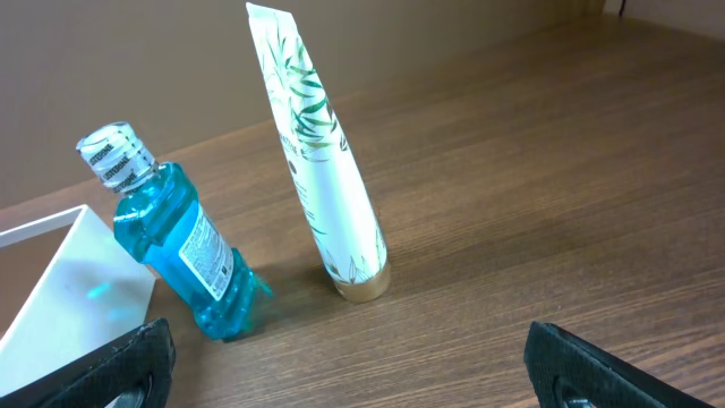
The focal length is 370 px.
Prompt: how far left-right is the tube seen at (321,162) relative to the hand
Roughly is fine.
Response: left by 22 mm

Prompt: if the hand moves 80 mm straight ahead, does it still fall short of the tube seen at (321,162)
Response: yes

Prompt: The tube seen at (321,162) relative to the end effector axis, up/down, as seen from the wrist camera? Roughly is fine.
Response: up by 5 mm

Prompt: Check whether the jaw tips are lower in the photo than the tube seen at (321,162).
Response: yes

